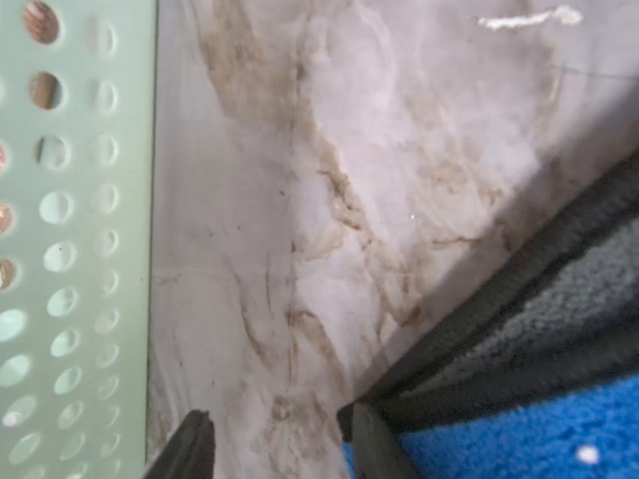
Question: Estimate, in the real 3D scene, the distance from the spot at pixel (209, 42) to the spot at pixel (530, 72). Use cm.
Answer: 8.1 centimeters

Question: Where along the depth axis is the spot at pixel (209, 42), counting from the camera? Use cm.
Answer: 9.8 centimeters

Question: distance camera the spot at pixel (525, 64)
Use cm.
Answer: 7.2 centimeters

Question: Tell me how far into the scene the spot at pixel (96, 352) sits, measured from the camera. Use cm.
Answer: 11.2 centimeters

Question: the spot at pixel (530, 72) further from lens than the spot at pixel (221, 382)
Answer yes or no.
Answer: no

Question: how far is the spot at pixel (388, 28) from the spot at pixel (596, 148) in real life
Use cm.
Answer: 4.7 centimeters

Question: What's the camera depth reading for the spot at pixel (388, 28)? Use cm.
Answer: 7.9 centimeters

